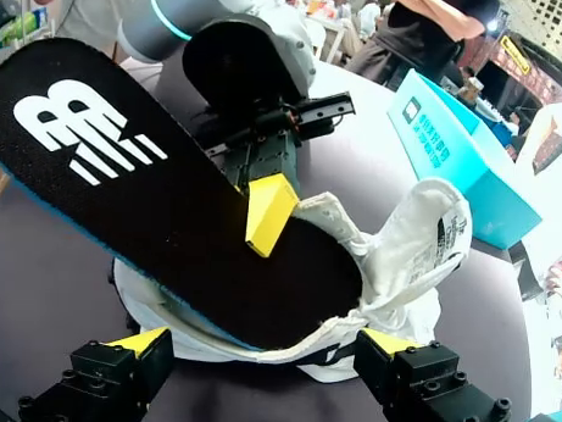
Taking depth into account, what's the distance between pixel (368, 420) and pixel (226, 61) in mm? Return JSON.

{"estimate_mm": 320}

What's the length of the vector from pixel (427, 226) to pixel (196, 204) in mm? Return JSON.

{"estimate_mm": 128}

I need to know which of pixel (192, 392) and pixel (196, 204) is farther from the camera. Return JSON.

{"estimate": "pixel (192, 392)"}

